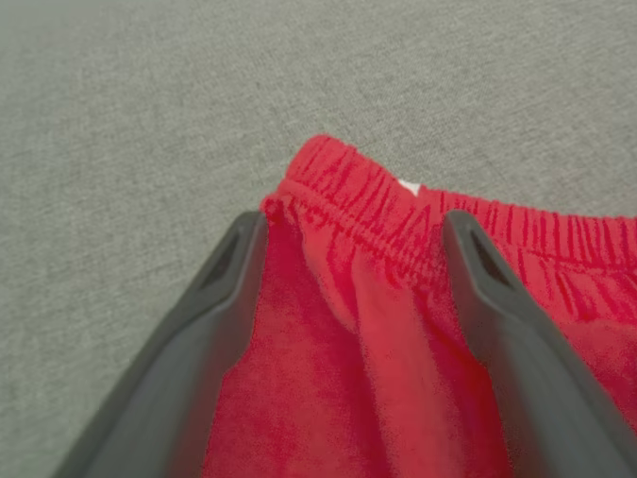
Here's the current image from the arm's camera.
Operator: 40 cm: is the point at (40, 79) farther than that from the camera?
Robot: No.
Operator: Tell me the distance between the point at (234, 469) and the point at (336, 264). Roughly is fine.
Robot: It's about 5 cm.
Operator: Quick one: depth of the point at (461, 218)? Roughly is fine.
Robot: Somewhere near 10 cm.
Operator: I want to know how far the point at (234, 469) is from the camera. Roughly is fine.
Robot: That's 11 cm.
